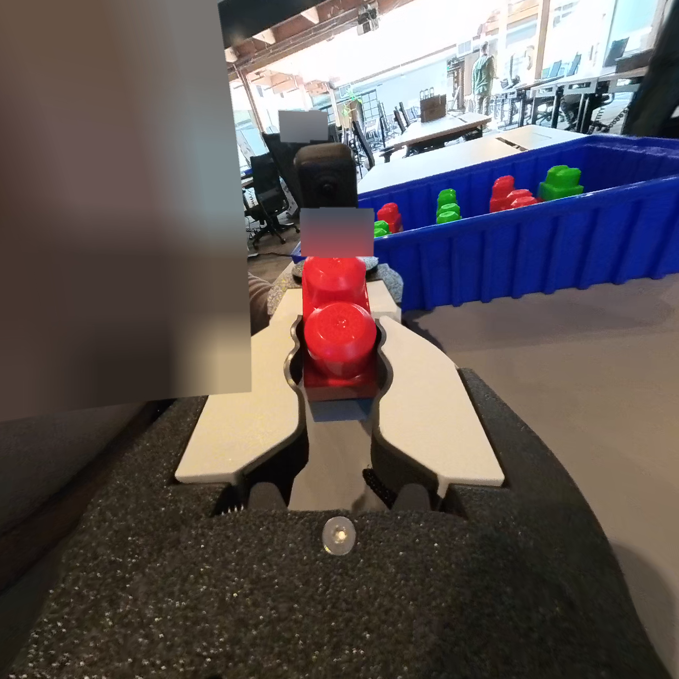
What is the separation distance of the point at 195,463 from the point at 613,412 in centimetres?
25.8

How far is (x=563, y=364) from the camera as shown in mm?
237

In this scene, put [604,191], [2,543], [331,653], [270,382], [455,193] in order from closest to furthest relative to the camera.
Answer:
[331,653] → [270,382] → [2,543] → [604,191] → [455,193]

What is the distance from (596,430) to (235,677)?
241mm

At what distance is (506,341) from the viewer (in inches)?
10.82

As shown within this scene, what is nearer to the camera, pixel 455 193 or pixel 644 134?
pixel 455 193

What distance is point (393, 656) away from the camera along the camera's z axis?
0.121 ft

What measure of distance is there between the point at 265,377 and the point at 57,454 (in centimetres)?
22.2

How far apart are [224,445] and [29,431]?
8.48 inches

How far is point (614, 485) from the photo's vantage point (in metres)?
0.163

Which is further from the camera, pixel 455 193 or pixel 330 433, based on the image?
pixel 455 193

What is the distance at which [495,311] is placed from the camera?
313mm

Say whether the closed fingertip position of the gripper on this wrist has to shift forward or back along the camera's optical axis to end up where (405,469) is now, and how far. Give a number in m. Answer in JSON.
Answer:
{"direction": "back", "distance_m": 0.076}

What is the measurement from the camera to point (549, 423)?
201mm

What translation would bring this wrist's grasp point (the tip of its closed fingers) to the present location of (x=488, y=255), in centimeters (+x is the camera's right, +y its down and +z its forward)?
(15.5, -7.7, 15.2)

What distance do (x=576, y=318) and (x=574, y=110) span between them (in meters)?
5.676

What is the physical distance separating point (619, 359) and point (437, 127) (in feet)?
10.721

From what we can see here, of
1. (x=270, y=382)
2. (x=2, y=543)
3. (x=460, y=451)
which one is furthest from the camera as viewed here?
(x=2, y=543)

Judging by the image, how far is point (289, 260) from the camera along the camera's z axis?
3073 mm

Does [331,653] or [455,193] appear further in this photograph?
[455,193]

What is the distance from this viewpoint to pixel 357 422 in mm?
243

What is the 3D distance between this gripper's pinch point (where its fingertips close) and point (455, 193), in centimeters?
42.8

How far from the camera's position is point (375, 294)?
196mm

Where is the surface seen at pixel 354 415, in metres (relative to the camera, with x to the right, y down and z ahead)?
(0.007, 0.034, 0.126)

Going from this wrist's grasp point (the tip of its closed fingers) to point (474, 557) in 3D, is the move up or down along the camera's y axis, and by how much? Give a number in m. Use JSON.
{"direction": "down", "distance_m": 0.045}

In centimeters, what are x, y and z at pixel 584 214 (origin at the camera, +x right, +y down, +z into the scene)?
(22.5, -11.5, 26.2)

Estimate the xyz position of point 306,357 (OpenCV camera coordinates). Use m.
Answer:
(-0.013, 0.007, 0.116)
